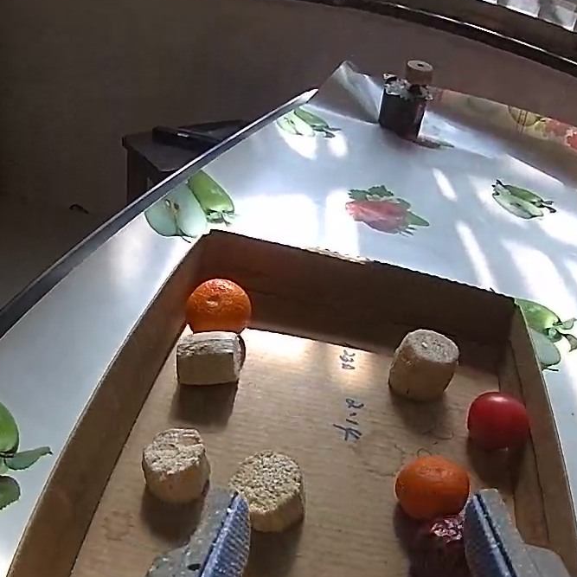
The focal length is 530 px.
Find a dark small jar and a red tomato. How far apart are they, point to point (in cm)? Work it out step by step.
Dark small jar: at (404, 100), depth ≈ 59.5 cm
Red tomato: at (496, 419), depth ≈ 25.9 cm
Difference across the image ≈ 34.9 cm
Depth difference = 59.5 − 25.9 = 33.6 cm
Distance = √(difference across the image² + depth difference²) = √(34.9² + 33.6²) = 48.4 cm
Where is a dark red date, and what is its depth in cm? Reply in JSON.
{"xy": [439, 541], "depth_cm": 20.3}
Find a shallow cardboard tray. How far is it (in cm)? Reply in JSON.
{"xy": [105, 403], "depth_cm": 21.1}
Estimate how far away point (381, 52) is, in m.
1.137
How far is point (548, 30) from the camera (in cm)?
112.3
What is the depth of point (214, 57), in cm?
120.5
